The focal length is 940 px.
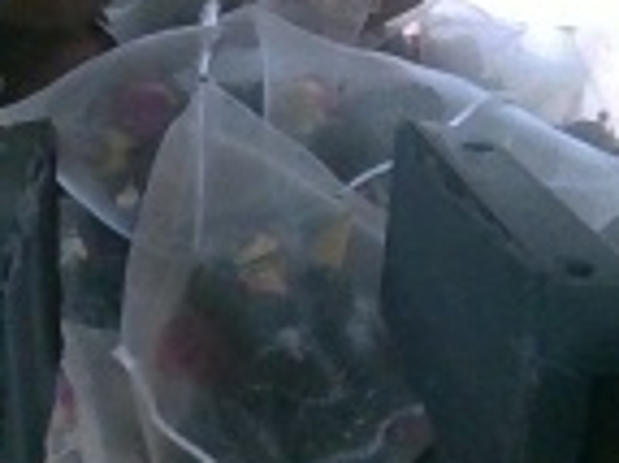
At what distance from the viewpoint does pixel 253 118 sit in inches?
5.46

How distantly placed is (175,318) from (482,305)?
51 mm

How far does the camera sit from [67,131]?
139 millimetres

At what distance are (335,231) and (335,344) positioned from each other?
0.015 metres

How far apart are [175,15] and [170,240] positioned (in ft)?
0.132

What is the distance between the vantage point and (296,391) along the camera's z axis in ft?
0.403

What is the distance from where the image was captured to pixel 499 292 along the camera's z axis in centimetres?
8.1

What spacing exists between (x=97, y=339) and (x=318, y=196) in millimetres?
36

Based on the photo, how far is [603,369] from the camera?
77 millimetres

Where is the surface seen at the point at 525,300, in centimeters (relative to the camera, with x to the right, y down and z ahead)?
(1.6, 0.5, 7.7)

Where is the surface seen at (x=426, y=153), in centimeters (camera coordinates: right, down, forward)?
(1.1, -0.8, 9.6)

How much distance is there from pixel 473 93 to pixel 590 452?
0.215 ft

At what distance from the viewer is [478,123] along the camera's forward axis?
130 millimetres

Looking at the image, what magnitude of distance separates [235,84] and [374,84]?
0.066 ft

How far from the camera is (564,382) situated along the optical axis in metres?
0.078

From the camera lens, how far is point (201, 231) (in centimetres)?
12.9

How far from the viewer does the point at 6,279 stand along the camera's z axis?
7.0 centimetres

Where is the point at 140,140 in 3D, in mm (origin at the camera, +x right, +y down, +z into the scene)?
(-26, -14, 140)
